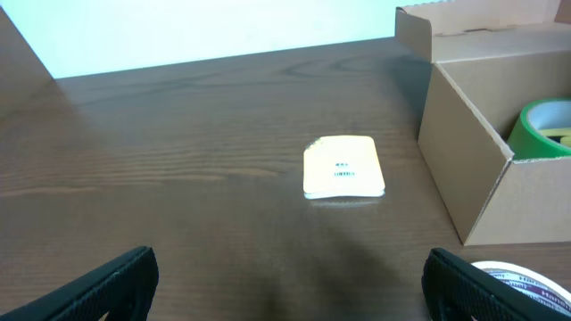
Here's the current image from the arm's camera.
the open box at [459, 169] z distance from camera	231 millimetres.
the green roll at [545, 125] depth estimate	286 millimetres.
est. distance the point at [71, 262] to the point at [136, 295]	258 millimetres.
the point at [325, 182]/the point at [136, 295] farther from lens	The point at [325, 182].
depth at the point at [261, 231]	274 millimetres.
